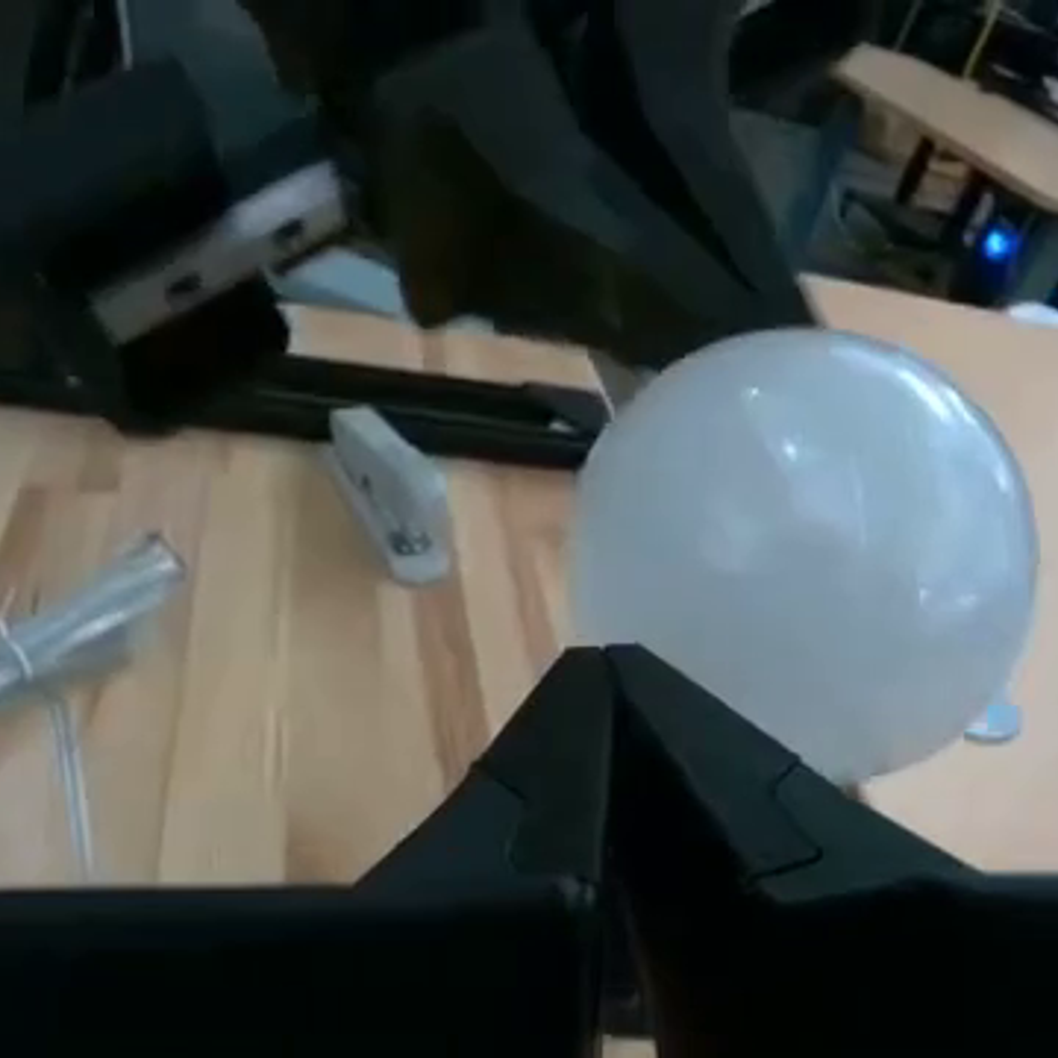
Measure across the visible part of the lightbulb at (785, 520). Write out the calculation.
True size ≈ 6.8 cm
Endpoints: (611, 424), (1020, 649)
Size in the image = √((1020 - 611)² + (649 - 424)²) = 467 px
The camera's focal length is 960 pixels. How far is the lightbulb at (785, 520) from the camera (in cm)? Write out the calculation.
Depth = focal length × true size / size in the image = 960 × 6.8 / 467 = 14.0 cm
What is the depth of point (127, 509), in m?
0.499
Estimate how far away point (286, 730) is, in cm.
41.3
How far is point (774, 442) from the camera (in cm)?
13.3
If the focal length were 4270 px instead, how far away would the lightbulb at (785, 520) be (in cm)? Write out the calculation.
Depth = focal length × true size / size in the image = 4270 × 6.8 / 467 = 62.2 cm
